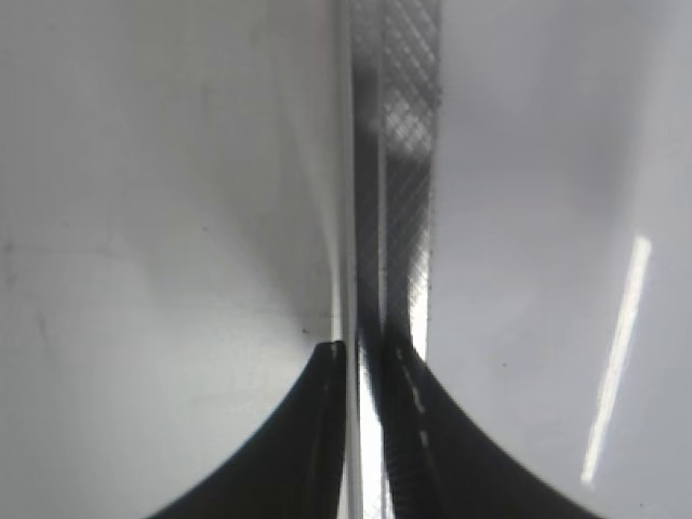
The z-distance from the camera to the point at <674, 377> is 145 millimeters.
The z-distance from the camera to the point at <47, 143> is 105 millimeters.
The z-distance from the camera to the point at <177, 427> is 132 millimeters.
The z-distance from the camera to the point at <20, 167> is 106 millimeters.
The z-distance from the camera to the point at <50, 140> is 105 millimeters.
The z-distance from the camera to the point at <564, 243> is 126 millimeters.
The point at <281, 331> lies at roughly 127 millimeters from the camera.
